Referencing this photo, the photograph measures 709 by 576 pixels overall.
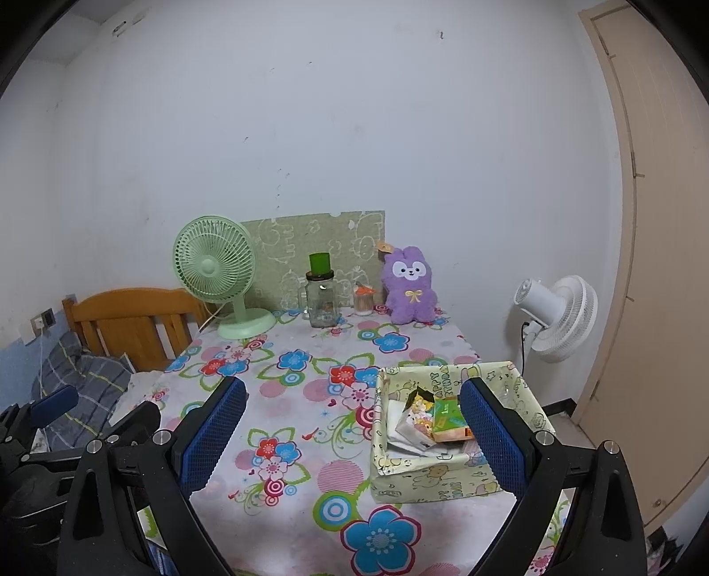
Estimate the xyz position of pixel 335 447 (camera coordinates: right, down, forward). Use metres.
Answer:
(-0.024, 0.205, 0.352)

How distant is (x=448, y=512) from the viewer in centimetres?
23.3

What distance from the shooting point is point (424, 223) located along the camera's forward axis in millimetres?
767

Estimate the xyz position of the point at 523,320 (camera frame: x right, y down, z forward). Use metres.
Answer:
(0.645, 0.061, 0.885)

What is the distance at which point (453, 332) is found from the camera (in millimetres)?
647

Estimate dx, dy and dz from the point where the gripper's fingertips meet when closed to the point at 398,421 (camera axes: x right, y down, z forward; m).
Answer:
(0.057, 0.111, 0.189)

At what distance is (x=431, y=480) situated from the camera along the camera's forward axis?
0.740 ft

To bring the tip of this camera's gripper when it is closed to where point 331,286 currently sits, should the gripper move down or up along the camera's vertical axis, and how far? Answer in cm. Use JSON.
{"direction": "up", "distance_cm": 8.1}

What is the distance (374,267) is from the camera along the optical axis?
0.814m

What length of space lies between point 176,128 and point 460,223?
978 mm

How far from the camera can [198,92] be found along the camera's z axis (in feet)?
1.885

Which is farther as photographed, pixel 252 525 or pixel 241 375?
pixel 241 375

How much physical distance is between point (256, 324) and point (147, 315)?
517mm

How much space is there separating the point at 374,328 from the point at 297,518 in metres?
0.511

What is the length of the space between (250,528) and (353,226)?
0.744 meters

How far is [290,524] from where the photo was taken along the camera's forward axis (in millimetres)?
232

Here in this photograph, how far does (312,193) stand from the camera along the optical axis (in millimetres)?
731

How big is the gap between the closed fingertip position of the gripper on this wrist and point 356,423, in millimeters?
305

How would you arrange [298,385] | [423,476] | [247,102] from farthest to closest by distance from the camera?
[247,102], [298,385], [423,476]

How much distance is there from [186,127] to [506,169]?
1.042m

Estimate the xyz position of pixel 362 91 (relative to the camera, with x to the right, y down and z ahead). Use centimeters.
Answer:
(2.8, -61.6, 61.6)

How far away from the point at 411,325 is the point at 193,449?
0.661 meters

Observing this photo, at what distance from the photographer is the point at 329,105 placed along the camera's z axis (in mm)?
632

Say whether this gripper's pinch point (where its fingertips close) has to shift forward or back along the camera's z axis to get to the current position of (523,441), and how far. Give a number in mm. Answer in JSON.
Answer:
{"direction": "back", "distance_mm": 65}

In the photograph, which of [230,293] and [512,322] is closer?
[230,293]

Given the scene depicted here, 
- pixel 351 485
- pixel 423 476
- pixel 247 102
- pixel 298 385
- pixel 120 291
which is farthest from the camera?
pixel 120 291
